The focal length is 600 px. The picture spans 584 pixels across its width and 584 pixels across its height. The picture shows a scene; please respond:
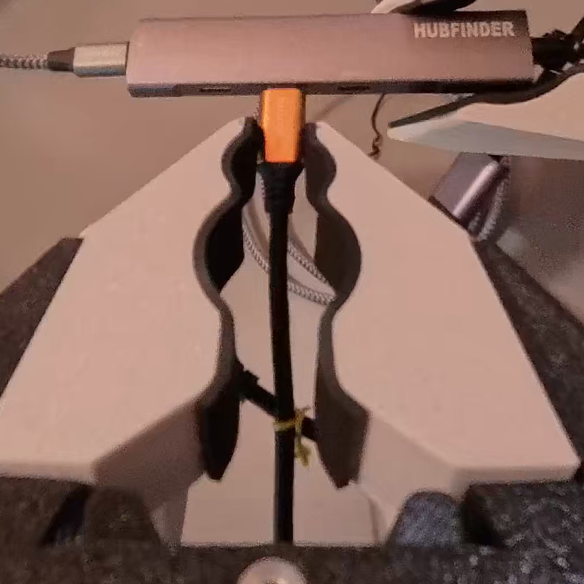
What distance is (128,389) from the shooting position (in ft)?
0.245

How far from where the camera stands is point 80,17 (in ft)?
1.089

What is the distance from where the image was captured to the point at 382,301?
0.283 ft

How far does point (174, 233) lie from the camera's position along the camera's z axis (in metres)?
0.096

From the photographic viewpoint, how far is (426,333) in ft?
0.271

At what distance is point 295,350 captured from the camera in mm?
243

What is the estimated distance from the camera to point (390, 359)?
0.079 metres

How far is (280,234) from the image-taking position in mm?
149
